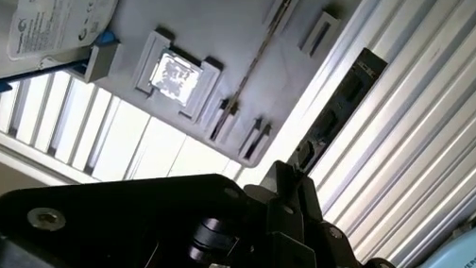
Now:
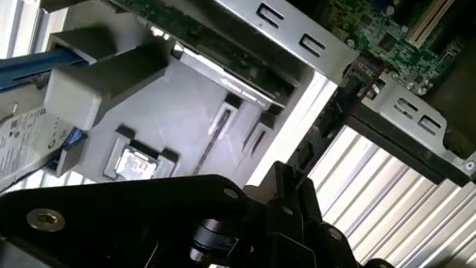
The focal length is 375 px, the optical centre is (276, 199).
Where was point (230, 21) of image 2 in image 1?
out of view
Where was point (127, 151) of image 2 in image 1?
[165, 56]
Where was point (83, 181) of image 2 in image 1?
[111, 101]
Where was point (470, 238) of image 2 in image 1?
out of view
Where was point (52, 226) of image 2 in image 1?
on the gripper
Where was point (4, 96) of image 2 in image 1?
out of view
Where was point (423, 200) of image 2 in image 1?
out of view
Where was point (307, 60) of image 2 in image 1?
out of view
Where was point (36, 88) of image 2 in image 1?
out of view
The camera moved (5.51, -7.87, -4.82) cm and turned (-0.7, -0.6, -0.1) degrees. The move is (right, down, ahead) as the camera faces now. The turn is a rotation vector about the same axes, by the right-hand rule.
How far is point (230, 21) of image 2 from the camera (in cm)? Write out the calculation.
Same point in image 1: out of view, so can't triangulate
Estimated depth ≈ 31.4 cm
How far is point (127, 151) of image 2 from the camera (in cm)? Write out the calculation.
Same point in image 1: (165, 56)
Lens distortion: small
With the camera's turn undone = (165, 56) rotated by (0.7, 0.6, 0.1) degrees = (169, 51)
Parallax in y = 51 − 151 = -100 px
Pixels from centre = 51 − 199 = -148 px
Depth = (focal length × move down − pixels from centre × move ahead) ÷ parallax = (375 × (-7.87) − (-148) × (-4.82)) ÷ (-100) = (-2951.25 − 713.36) ÷ (-100) = -3664.61 ÷ (-100) = 36.6 cm
